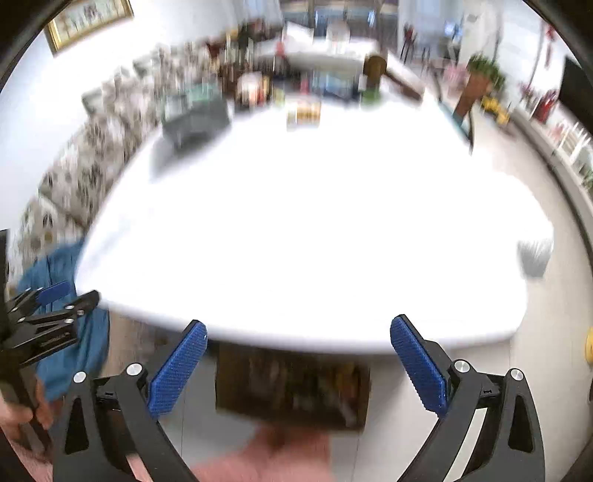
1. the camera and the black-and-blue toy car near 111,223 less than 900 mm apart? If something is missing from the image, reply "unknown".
unknown
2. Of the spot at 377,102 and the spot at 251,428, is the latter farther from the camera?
yes
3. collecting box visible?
yes
